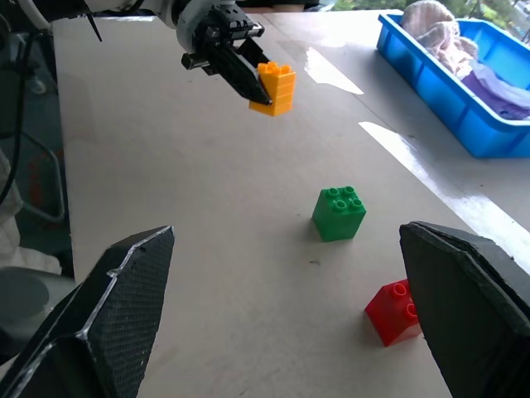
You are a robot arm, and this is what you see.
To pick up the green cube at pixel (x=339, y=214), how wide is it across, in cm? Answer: 4.9
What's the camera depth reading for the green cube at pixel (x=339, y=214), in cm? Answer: 26.9
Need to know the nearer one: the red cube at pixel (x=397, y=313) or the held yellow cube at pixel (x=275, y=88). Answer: red cube
